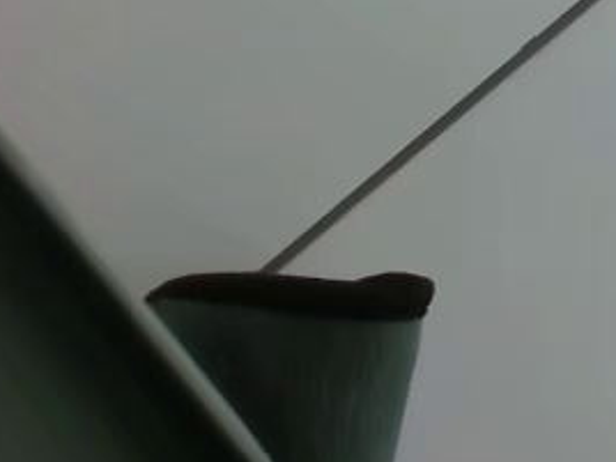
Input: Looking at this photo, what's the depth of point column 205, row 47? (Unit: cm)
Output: about 39.6 cm
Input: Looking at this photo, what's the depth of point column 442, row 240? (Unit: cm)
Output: about 43.6 cm
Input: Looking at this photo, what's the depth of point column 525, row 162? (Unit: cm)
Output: about 44.5 cm
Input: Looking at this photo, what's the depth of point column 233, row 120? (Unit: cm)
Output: about 40.2 cm
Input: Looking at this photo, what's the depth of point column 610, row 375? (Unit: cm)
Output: about 47.0 cm
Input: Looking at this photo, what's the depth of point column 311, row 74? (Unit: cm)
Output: about 41.0 cm
